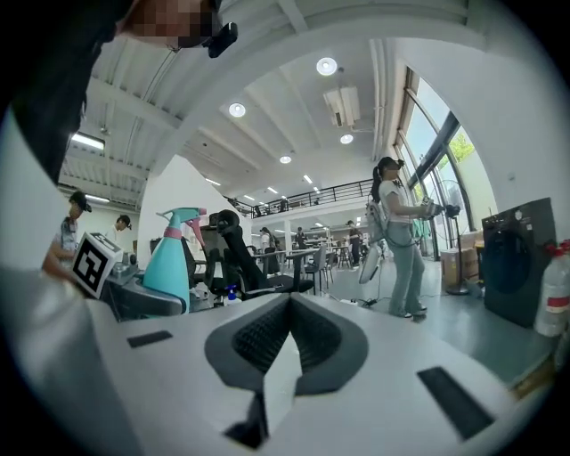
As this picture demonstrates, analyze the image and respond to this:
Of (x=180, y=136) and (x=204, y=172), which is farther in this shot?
(x=204, y=172)

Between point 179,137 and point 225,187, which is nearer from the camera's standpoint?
point 179,137

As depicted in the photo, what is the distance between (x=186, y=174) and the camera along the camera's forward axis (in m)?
3.197

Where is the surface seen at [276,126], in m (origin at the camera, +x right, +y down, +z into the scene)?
(-0.575, -4.271, 4.898)

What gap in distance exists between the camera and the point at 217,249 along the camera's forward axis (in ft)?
4.252

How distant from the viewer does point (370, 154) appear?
17.672 ft

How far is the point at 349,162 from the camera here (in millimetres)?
5789

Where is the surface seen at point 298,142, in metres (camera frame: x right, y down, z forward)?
(0.412, -4.066, 5.741)

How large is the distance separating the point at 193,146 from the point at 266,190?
14.925 ft

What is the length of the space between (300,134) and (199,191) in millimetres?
4748

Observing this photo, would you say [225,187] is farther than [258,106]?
Yes

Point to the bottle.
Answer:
[167,263]

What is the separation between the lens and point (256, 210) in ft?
26.688

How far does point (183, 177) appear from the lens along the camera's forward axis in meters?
3.090

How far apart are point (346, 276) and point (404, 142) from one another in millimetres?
4753

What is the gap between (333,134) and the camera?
197.93 inches

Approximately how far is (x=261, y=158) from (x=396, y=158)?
6375 mm

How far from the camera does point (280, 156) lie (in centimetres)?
668.5
